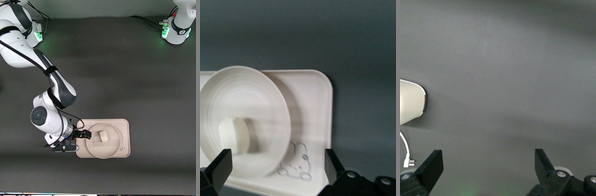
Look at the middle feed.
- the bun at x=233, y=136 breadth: 6.0 cm.
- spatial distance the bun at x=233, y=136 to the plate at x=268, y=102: 9.6 cm.
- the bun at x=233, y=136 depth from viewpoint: 30.3 cm.
